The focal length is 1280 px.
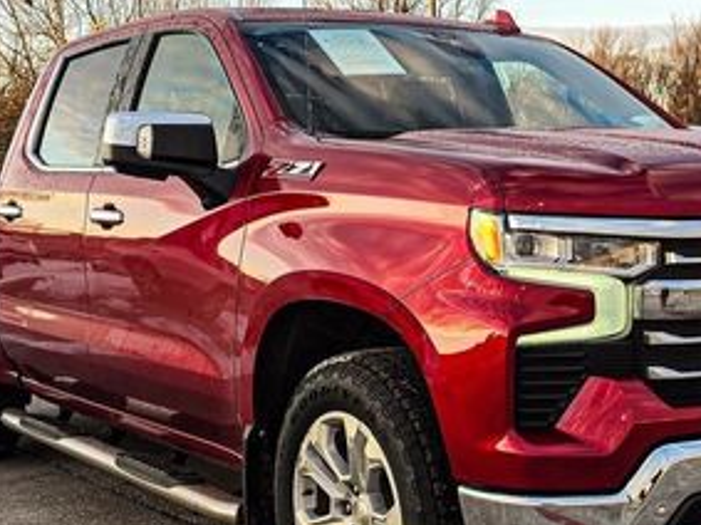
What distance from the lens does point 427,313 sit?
3091mm

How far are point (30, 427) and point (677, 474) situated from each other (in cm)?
338

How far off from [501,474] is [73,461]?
12.4 ft

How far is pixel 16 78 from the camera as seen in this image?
143ft

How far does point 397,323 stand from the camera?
319 cm

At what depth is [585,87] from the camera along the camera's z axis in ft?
15.6

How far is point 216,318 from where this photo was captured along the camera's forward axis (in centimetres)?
398

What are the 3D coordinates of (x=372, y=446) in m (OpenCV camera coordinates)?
(0.06, 0.48, 3.31)

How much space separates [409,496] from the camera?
10.2ft

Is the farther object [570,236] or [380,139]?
[380,139]

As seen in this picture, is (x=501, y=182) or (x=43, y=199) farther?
(x=43, y=199)

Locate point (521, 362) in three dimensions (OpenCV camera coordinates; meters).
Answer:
(0.39, 0.23, 2.91)

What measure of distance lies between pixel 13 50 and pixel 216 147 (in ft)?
147

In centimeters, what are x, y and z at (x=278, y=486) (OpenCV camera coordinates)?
(-20, 64, 365)

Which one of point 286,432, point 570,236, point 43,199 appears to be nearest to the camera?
point 570,236

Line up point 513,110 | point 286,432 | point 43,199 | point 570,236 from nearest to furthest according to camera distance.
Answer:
point 570,236, point 286,432, point 513,110, point 43,199

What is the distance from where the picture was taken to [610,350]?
2.88m

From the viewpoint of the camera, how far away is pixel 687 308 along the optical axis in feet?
9.45

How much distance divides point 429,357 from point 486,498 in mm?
369

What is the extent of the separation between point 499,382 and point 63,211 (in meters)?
2.60

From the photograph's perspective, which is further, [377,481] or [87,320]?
[87,320]

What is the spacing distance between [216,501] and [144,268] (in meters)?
0.87

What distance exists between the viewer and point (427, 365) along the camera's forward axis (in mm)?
3078
